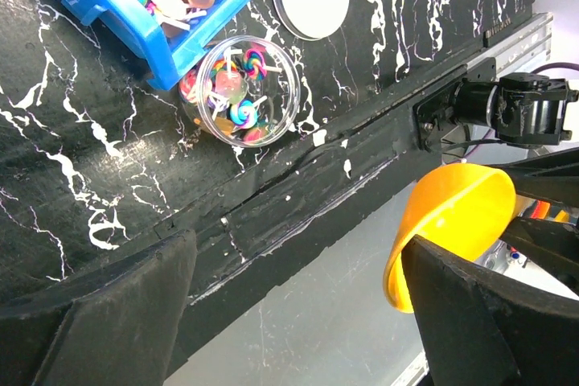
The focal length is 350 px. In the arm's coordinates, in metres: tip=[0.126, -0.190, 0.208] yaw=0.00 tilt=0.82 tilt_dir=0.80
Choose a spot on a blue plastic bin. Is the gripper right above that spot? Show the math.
Blue plastic bin: at (160, 54)
Spot straight below the gripper: (163, 158)
Gap right in the picture ≈ -0.021 m
Gap up in the picture ≈ 0.077 m
Picture right, in the arm's axes = (cos(yaw), sin(yaw)) = (cos(0.00), sin(0.00)) = (1.000, 0.000)
Picture up, in the arm's axes = (-sin(yaw), cos(yaw)) = (0.000, 1.000)
Move = gap right × picture right + gap up × picture up = -0.021 × (1.000, 0.000) + 0.077 × (0.000, 1.000) = (-0.021, 0.077) m
Target = tip + move = (0.126, -0.190) + (-0.021, 0.077) = (0.105, -0.113) m
Length of the move = √((-0.021)² + 0.077²) = 0.080 m
Lined up (within 0.02 m)? 0.080 ≥ 0.02, so no
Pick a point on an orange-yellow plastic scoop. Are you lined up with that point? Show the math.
Orange-yellow plastic scoop: at (458, 213)
Spot straight below the gripper: (163, 158)
Gap right in the picture ≈ 0.097 m
Gap up in the picture ≈ -0.006 m
Picture right, in the arm's axes = (cos(yaw), sin(yaw)) = (cos(0.00), sin(0.00)) = (1.000, 0.000)
Picture up, in the arm's axes = (-sin(yaw), cos(yaw)) = (0.000, 1.000)
Move = gap right × picture right + gap up × picture up = 0.097 × (1.000, 0.000) + (-0.006) × (0.000, 1.000) = (0.097, -0.006) m
Target = tip + move = (0.126, -0.190) + (0.097, -0.006) = (0.223, -0.196) m
Length of the move = √(0.097² + (-0.006)²) = 0.097 m
Lined up (within 0.02 m)? 0.097 ≥ 0.02, so no
